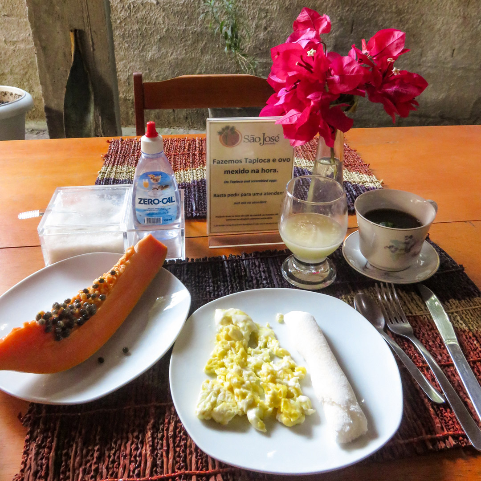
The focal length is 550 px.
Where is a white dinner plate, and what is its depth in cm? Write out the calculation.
Location: (313, 430)
Opposite edges: (169, 377), (402, 394)
Apparent size = sqrt((402 - 169)^2 + (394 - 377)^2) = 234 px
Real size: about 21.7 cm
Distance = focal length * real size / apparent size = 550 * 21.7 / 234 = 51.0 cm
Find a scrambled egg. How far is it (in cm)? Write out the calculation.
Location: (250, 375)
Opposite edges: (215, 313), (286, 425)
Apparent size = sqrt((286 - 215)^2 + (425 - 313)^2) = 133 px
Real size: about 12.6 cm
Distance = focal length * real size / apparent size = 550 * 12.6 / 133 = 52.1 cm
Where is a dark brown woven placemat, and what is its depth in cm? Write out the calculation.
Location: (195, 169)
Opposite edges: (103, 166), (374, 175)
Apparent size = sqrt((374 - 103)^2 + (175 - 166)^2) = 271 px
Real size: about 44.4 cm
Distance = focal length * real size / apparent size = 550 * 44.4 / 271 = 90.1 cm
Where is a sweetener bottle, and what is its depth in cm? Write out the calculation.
Location: (155, 187)
Opposite edges: (149, 121), (158, 238)
Apparent size = sqrt((158 - 149)^2 + (238 - 121)^2) = 117 px
Real size: about 14.3 cm
Distance = focal length * real size / apparent size = 550 * 14.3 / 117 = 67.2 cm
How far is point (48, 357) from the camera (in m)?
0.519
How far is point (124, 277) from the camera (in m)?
0.604
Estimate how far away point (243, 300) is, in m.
0.612
